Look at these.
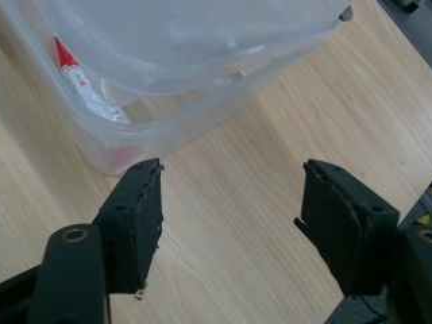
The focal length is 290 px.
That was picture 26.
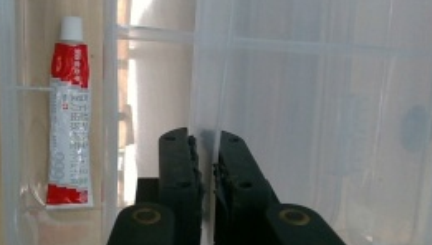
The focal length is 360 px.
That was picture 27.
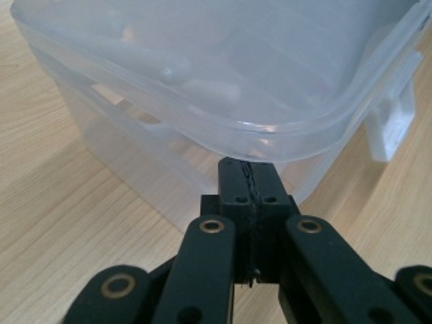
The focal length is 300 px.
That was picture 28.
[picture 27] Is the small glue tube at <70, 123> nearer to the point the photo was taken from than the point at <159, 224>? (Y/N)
N
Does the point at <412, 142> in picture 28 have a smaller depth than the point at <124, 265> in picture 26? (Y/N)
N
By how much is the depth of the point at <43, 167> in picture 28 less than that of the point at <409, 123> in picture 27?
8.5 centimetres
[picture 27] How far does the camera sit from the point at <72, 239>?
23.2 centimetres
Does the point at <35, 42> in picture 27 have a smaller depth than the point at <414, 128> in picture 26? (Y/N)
Y
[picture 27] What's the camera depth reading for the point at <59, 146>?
21.2 centimetres
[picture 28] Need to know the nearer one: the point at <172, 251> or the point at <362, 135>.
the point at <172, 251>
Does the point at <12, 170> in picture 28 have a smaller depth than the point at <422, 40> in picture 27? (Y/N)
Y
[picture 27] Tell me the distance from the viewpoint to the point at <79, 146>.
21.8 centimetres
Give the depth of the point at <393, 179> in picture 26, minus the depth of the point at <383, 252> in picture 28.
11.0 centimetres
